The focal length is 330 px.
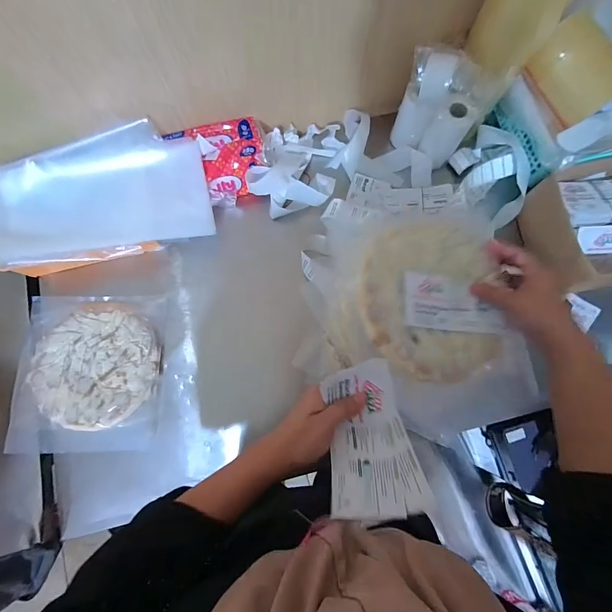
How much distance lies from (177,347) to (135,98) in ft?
1.279

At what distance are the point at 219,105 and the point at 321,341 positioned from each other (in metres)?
0.418

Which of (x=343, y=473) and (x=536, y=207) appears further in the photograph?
(x=536, y=207)

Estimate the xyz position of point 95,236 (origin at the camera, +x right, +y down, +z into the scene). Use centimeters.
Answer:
(-36.2, -12.0, 56.8)

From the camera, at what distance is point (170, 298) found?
0.578 metres

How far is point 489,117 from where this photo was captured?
0.651 m

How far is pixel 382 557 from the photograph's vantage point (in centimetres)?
23.0

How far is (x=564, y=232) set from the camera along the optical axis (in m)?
0.485

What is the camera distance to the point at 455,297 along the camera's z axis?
0.399 metres

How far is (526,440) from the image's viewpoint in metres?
0.529

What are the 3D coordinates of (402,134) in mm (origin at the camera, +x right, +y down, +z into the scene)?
(173, -308, 593)

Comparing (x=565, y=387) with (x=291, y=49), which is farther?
(x=291, y=49)

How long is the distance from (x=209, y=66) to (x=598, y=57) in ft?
1.816

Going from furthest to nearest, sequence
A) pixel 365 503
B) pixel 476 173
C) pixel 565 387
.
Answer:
pixel 476 173
pixel 565 387
pixel 365 503

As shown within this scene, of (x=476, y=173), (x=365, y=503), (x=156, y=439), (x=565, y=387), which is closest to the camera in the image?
(x=365, y=503)

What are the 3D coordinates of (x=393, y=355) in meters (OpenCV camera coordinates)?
(0.098, 0.056, 0.369)

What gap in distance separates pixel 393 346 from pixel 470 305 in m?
0.114

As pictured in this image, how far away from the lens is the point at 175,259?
1.974 feet

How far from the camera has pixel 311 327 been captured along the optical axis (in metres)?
0.522

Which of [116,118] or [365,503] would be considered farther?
[116,118]

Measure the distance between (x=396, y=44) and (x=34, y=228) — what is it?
2.131ft

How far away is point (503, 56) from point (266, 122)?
0.372 metres

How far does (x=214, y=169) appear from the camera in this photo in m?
0.570
